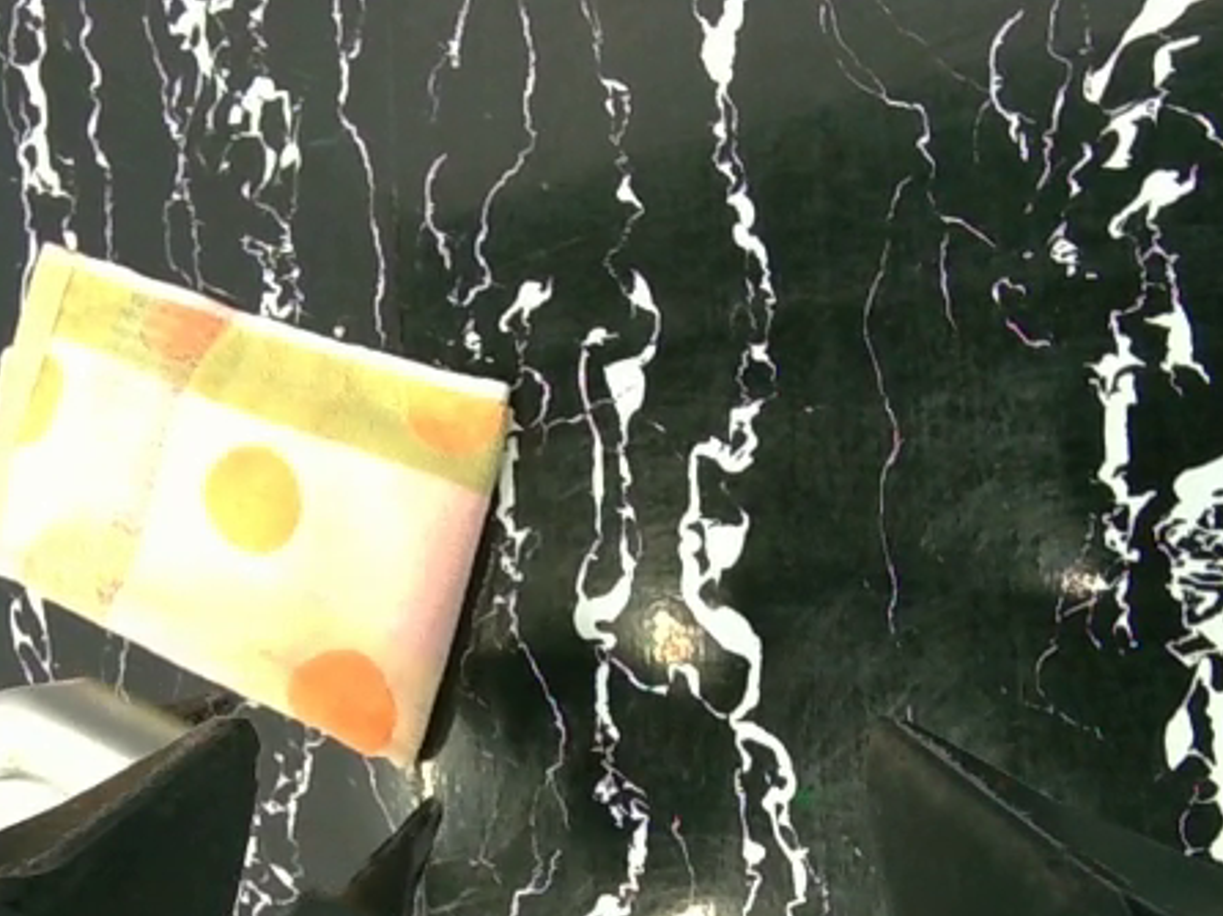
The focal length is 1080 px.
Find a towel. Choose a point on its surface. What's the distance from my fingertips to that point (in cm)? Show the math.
Where the fingertips would meet: pixel (554, 747), depth ≈ 14.9 cm
Towel: pixel (256, 497), depth ≈ 40.4 cm
Forward = object depth − fingertip depth = 40.4 − 14.9 = 25.5 cm
Right of the fingertips ≈ -11.5 cm
Down from the fingertips ≈ -6.0 cm
Straight-line distance = √(forward² + right² + down²) = √(25.5² + (-11.5)² + (-6.0)²) = 28.6 cm
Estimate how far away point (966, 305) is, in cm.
30.4
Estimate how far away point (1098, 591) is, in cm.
29.1
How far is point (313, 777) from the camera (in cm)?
42.0
